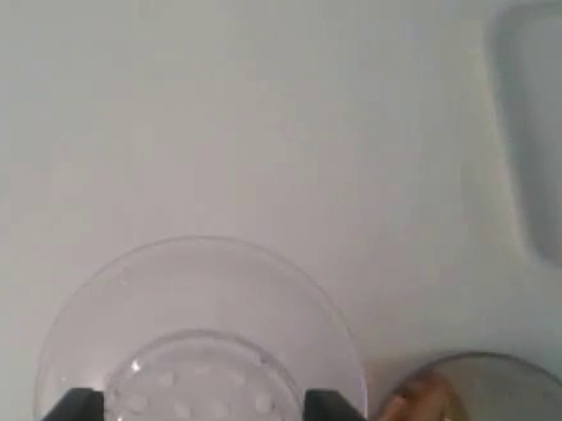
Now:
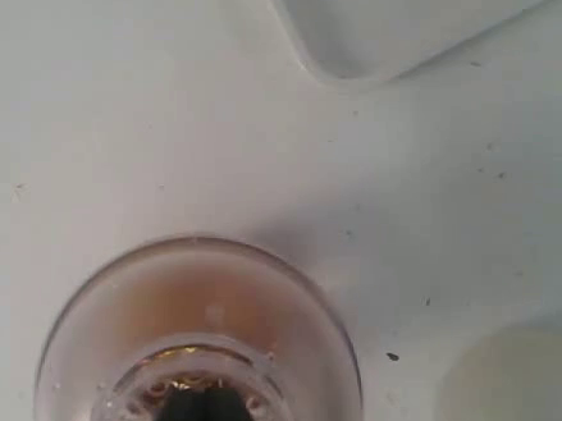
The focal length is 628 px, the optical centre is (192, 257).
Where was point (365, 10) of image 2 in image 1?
out of view
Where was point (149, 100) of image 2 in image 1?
[383, 223]
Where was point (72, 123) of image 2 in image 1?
[313, 221]
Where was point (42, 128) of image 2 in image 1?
[287, 217]
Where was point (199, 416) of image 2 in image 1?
on the gripper
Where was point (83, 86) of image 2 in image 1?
[332, 195]
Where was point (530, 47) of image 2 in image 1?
out of view
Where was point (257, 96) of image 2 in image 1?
[475, 250]
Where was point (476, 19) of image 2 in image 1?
out of view
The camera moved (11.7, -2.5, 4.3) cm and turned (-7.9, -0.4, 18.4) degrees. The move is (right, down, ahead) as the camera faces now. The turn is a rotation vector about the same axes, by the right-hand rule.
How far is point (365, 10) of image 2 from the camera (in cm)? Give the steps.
Match in image 1: out of view, so can't triangulate
Depth ≈ 31.7 cm
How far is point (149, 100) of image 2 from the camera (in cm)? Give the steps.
Match in image 1: (383, 223)
Lens distortion: small
Corrected for the turn = (383, 223) rotated by (7.9, 0.4, -18.4) degrees = (357, 75)
Parallax in x = 357 − 149 = 208 px
Pixels from centre = 357 − 192 = 165 px
Depth = (focal length × move right − pixels from centre × move ahead) / parallax = (628 × 11.7 − 165 × 4.3) / 208 = (7347.6 − 709.5) / 208 = 6638.1 / 208 = 31.9 cm
